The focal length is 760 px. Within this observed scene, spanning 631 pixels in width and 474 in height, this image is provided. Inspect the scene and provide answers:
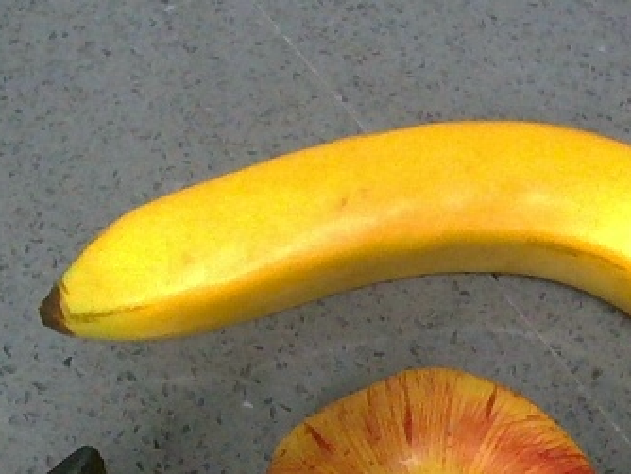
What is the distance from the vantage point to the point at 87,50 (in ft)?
0.853

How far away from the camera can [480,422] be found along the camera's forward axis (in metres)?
0.123

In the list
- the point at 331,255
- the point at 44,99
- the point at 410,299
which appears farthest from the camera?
the point at 44,99

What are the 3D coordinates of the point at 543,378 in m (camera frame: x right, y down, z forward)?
(0.061, 0.038, 0.196)

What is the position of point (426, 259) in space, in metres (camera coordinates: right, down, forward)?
(0.028, 0.006, 0.192)

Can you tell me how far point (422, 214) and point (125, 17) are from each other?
14.3 cm

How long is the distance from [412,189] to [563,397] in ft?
0.224

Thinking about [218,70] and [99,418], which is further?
[218,70]

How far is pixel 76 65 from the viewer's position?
0.841 ft

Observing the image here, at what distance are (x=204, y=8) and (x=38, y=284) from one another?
0.116 m

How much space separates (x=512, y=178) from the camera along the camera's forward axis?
0.605ft

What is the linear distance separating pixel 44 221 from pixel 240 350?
72 millimetres

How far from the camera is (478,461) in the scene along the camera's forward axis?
0.119 meters

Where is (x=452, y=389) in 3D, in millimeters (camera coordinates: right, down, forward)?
(24, 26, 128)

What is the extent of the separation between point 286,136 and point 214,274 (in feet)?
0.246

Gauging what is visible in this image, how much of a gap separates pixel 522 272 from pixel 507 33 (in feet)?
0.333

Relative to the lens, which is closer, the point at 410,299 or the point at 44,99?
the point at 410,299

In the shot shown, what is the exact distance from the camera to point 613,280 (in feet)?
0.613

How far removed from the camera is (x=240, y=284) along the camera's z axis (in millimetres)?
178

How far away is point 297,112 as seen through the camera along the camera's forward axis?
0.245 meters

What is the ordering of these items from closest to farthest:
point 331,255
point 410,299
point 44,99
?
point 331,255, point 410,299, point 44,99

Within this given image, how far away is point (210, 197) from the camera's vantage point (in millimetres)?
185

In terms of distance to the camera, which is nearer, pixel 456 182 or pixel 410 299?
pixel 456 182
